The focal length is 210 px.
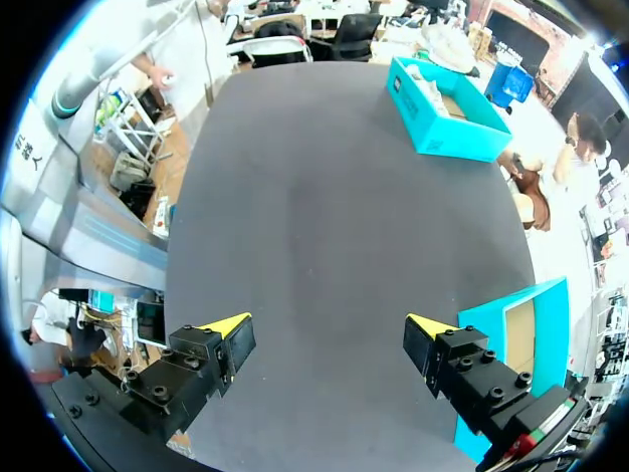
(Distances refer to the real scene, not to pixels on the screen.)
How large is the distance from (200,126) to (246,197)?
736 millimetres

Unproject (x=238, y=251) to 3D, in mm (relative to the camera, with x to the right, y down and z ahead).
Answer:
(-157, 31, 418)

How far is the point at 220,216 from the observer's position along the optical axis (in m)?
0.45

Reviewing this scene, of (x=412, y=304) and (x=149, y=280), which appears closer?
(x=412, y=304)

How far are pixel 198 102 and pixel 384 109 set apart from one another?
842 mm

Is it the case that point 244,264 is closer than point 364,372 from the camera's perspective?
No

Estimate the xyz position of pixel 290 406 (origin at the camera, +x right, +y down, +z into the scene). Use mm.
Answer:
(-52, 324, 306)

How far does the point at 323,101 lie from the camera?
57.2 centimetres

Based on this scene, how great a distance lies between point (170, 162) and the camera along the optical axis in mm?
1542

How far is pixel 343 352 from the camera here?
0.34 metres

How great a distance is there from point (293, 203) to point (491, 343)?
1.569ft

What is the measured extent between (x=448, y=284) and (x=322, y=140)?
1.507 feet

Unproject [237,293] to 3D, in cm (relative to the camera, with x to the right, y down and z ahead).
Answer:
(-15.3, 11.3, 38.8)

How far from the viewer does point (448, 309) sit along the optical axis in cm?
35.1

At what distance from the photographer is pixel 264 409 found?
0.30m

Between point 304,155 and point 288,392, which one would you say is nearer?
point 288,392

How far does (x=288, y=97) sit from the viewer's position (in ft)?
1.94

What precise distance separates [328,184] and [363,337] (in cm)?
32.8

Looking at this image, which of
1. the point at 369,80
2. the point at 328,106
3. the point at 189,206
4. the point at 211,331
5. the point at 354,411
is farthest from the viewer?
the point at 369,80

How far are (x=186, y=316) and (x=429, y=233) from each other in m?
0.56

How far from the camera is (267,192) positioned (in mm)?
462

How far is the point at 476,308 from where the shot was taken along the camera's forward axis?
1.055ft

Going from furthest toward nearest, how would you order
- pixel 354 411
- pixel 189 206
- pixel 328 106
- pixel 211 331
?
pixel 328 106 > pixel 189 206 > pixel 354 411 > pixel 211 331
